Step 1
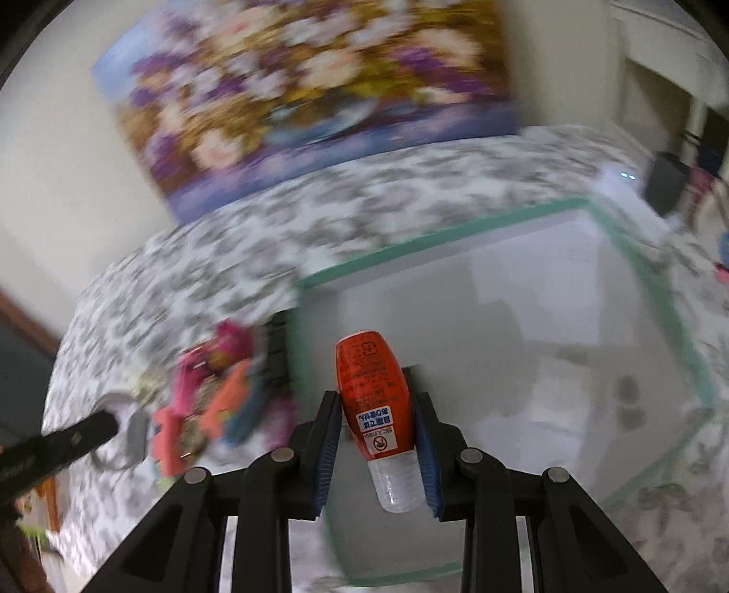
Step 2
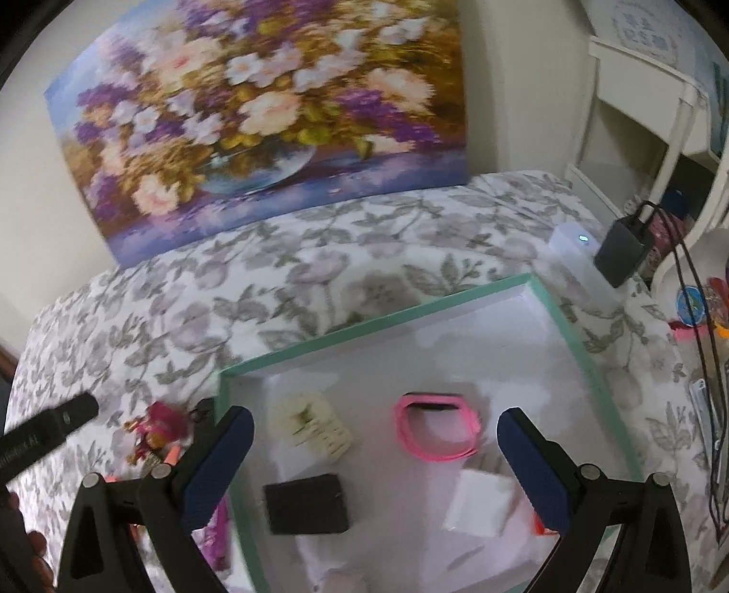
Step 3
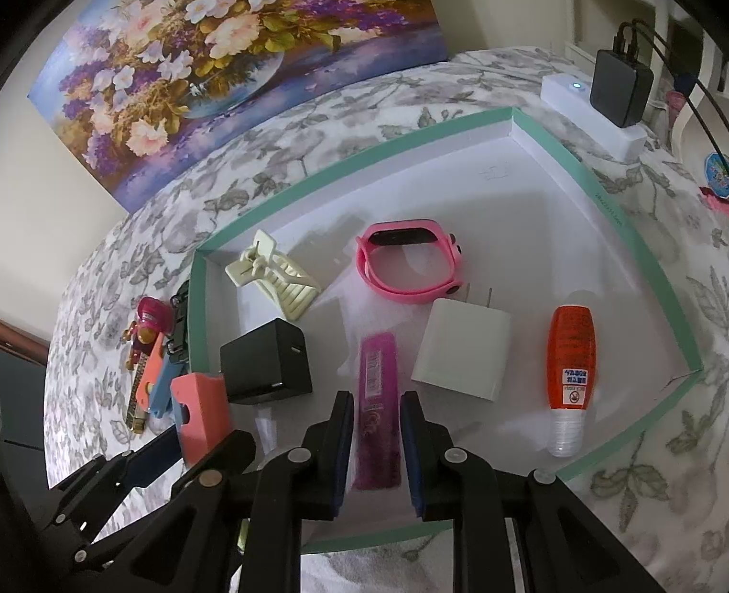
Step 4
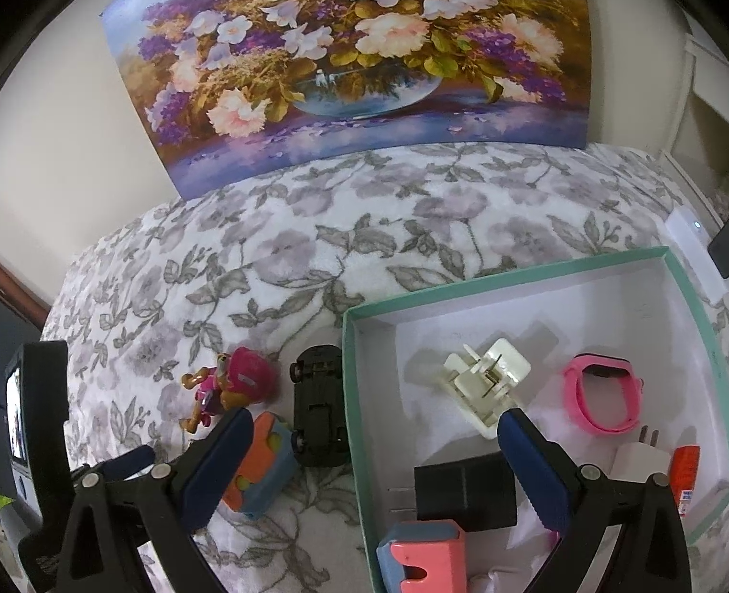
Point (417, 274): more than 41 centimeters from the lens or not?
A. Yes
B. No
B. No
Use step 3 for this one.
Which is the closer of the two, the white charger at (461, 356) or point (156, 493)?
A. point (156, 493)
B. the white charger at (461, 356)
B. the white charger at (461, 356)
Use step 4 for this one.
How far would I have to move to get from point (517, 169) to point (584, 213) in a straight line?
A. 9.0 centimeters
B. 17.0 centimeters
A. 9.0 centimeters
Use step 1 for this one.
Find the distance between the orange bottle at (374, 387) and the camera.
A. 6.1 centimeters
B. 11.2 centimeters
B. 11.2 centimeters
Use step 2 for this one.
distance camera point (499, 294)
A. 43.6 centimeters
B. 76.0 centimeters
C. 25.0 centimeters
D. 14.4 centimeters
C. 25.0 centimeters
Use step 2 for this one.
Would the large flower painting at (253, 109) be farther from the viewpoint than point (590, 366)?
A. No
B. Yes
B. Yes
